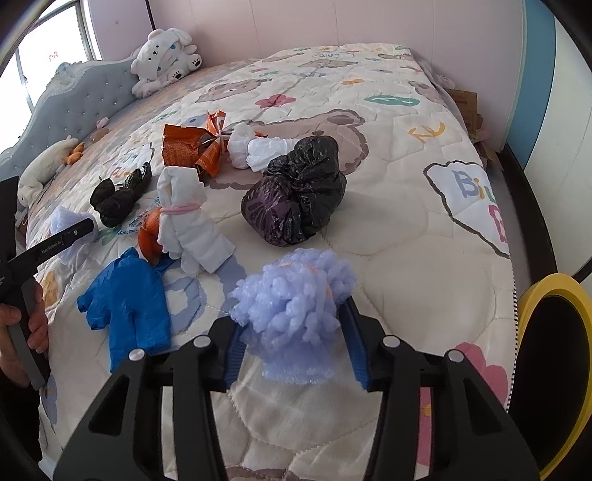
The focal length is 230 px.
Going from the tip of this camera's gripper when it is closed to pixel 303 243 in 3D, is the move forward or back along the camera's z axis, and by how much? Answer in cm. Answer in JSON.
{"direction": "forward", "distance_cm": 3.5}

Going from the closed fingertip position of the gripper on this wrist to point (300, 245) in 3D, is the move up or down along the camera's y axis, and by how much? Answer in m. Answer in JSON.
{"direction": "up", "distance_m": 0.033}

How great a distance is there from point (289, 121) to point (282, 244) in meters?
0.24

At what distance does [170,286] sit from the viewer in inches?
6.20

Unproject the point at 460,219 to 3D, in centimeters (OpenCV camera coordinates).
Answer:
(14.7, -1.8, 16.6)

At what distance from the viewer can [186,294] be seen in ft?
0.49

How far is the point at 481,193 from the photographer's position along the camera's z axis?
7.08 inches

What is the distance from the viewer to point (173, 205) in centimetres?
14.1

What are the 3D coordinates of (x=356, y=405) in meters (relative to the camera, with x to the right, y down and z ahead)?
(0.032, 0.090, 0.096)

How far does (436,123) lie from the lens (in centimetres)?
27.6

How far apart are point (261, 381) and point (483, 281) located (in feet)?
0.56

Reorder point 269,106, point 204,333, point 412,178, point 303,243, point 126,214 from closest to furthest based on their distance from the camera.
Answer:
1. point 204,333
2. point 303,243
3. point 412,178
4. point 126,214
5. point 269,106

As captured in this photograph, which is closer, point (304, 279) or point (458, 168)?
point (304, 279)

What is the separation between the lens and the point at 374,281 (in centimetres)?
14.1

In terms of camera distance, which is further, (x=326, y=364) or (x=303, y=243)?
(x=303, y=243)

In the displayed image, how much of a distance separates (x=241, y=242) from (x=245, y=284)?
0.08m

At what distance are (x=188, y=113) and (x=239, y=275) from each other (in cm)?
53.1

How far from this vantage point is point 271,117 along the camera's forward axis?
0.33 meters

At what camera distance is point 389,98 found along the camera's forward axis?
0.34 m

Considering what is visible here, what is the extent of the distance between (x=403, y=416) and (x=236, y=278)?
0.13 metres

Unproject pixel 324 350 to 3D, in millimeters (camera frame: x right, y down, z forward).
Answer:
(12, 49, 91)

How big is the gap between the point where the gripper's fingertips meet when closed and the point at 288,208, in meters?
0.06

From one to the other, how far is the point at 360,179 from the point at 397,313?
0.13 m

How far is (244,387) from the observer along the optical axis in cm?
10.5

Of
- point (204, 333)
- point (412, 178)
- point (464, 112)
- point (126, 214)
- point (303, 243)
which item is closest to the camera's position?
point (204, 333)

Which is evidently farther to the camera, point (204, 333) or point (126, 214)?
point (126, 214)

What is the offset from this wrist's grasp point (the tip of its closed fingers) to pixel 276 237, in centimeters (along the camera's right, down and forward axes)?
(-1.5, -3.8, 1.8)
